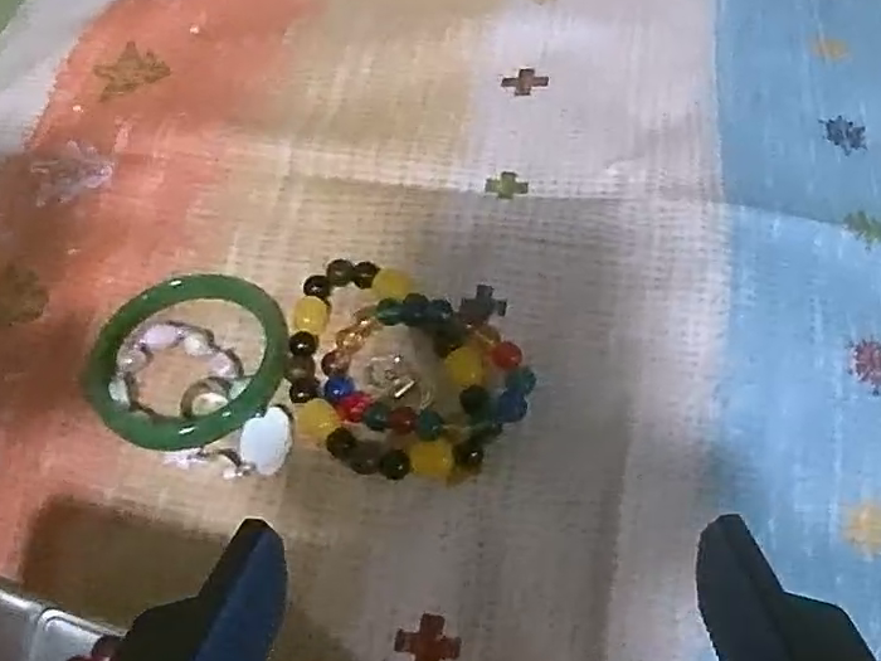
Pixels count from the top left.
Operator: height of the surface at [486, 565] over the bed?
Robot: It's 0.0 centimetres up.
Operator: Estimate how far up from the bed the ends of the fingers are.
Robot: I'd estimate 10.1 centimetres.
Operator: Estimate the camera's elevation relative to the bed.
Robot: It's 23.2 centimetres up.
